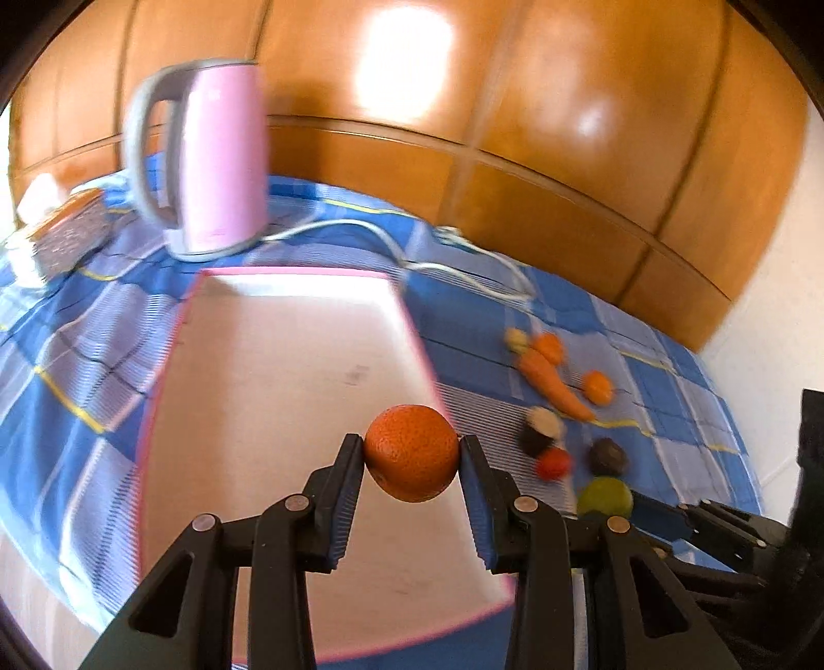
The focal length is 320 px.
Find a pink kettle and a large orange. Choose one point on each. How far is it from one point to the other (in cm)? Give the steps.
Pink kettle: at (216, 184), depth ≈ 25.6 cm
Large orange: at (410, 445), depth ≈ 10.7 cm
Difference in the image plane ≈ 30.1 cm
Depth difference = 25.6 - 10.7 = 14.9 cm
Straight-line distance = √(difference in the image plane² + depth difference²) = √(30.1² + 14.9²) = 33.6 cm
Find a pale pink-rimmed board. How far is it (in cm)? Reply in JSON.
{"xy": [284, 361], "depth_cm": 23.4}
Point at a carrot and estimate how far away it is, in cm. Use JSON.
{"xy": [533, 366], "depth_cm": 29.3}
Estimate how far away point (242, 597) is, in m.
0.109
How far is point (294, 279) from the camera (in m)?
0.282
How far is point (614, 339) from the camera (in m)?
0.425
